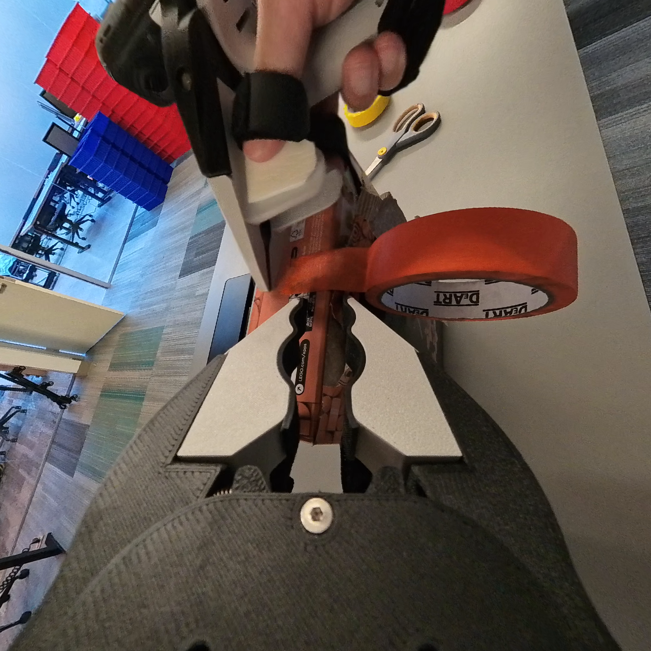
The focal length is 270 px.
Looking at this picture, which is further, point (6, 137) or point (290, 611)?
point (6, 137)

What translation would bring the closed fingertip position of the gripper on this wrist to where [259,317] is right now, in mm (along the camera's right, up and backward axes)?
(-41, -9, -22)

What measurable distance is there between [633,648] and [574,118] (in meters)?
0.545

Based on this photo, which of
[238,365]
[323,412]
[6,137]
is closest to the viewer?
[238,365]

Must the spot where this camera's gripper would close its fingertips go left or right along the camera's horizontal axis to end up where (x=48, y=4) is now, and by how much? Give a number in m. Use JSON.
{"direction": "left", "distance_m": 3.366}

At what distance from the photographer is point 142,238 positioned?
3474mm

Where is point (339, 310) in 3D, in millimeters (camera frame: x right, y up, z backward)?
(8, 8, -151)

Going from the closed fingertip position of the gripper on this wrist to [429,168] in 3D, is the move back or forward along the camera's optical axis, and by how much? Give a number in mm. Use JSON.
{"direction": "forward", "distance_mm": 303}

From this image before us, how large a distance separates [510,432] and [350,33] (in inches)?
13.93

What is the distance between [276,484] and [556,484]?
1.124 ft

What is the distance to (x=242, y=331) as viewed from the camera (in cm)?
60.0

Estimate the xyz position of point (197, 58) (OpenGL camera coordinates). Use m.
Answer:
(-0.055, 0.114, -0.117)

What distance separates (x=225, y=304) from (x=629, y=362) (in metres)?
0.673

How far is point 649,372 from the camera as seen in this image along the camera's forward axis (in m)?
0.251

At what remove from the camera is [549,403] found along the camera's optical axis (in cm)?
28.4

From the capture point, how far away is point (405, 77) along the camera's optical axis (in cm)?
13.2

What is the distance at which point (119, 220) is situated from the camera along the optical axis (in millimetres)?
4280

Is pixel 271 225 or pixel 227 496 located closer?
pixel 227 496

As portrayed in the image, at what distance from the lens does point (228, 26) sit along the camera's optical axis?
12.6cm

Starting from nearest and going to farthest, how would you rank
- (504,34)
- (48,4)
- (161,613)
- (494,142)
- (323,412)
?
(161,613) → (323,412) → (494,142) → (504,34) → (48,4)

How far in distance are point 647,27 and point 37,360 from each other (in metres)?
4.678

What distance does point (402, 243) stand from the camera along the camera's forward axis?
12.2 centimetres

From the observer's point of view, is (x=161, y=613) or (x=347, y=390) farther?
(x=347, y=390)

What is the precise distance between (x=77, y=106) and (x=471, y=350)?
4.779 m

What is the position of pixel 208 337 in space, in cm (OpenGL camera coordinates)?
(-28.2, -2.8, -65.8)

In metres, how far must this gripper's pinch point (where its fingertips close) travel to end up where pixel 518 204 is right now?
0.359

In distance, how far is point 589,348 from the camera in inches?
10.98
